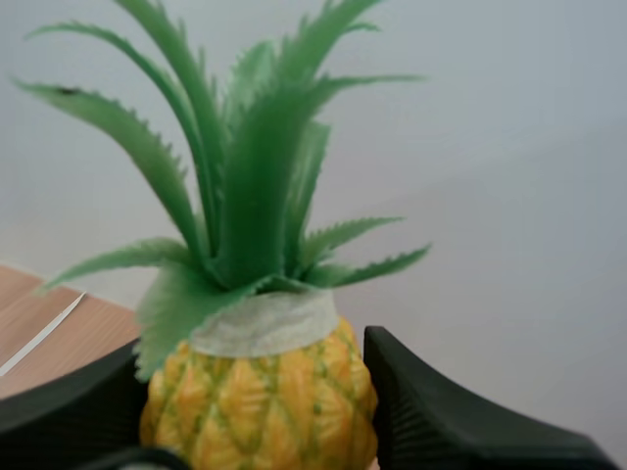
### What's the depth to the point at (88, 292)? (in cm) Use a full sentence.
The distance between the lens and the point at (88, 292) is 52.6 cm.

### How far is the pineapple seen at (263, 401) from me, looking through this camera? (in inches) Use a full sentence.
The pineapple seen at (263, 401) is at a depth of 3.0 in.

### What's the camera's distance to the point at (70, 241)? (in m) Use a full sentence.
From the lens, the point at (70, 241) is about 0.466 m away.

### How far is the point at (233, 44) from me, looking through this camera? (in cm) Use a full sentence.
The range from the camera to the point at (233, 44) is 27.0 cm.

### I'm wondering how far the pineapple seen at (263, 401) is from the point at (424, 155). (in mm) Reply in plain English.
Straight-line distance, the point at (424, 155) to the pineapple seen at (263, 401): 237 mm.

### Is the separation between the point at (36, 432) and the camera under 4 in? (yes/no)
Yes

